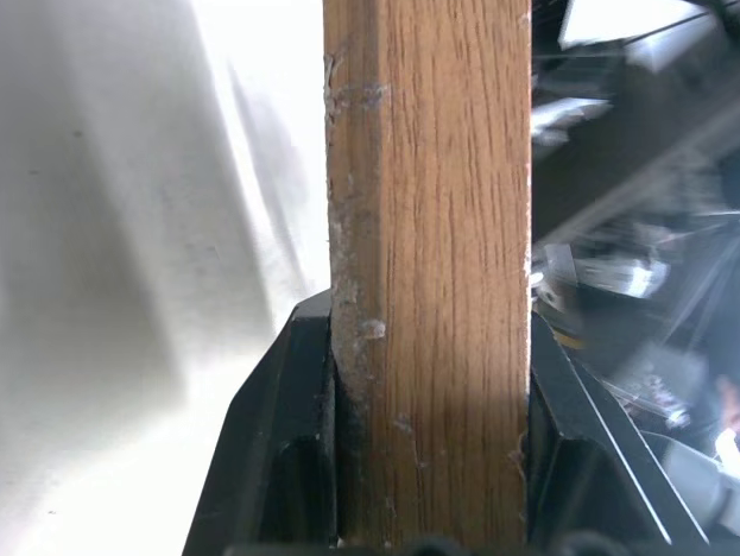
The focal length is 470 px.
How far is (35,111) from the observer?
0.387 ft

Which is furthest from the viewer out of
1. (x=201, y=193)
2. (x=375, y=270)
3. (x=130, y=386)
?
(x=201, y=193)

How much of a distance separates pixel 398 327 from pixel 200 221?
0.130m

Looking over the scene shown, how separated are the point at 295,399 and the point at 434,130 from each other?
41 millimetres

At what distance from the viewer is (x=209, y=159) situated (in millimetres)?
185

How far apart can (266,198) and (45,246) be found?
11.3 centimetres

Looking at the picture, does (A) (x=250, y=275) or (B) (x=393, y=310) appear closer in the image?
(B) (x=393, y=310)

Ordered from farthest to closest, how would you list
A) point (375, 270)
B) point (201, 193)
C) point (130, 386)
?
point (201, 193) → point (130, 386) → point (375, 270)

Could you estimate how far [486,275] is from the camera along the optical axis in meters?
0.063

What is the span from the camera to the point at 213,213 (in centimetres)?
17.8

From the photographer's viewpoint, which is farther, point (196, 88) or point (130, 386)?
point (196, 88)

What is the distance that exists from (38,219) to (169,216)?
0.153 ft

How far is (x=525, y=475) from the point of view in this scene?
63 millimetres

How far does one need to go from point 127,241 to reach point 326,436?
4.12 inches

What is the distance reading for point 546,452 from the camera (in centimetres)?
6.0

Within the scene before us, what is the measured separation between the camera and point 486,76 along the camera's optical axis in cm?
6.3

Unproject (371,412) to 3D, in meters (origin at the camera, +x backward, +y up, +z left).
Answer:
(-0.063, -0.018, 0.000)

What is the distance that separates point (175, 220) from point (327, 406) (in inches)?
4.66

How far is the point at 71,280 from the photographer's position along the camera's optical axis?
0.379 feet

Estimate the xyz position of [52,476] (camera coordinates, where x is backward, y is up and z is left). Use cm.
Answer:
(-10.0, -4.4, 6.9)

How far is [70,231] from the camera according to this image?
0.119 m

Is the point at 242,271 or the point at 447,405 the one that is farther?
the point at 242,271

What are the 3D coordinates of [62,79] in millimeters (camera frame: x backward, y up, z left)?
(-129, 56, 86)
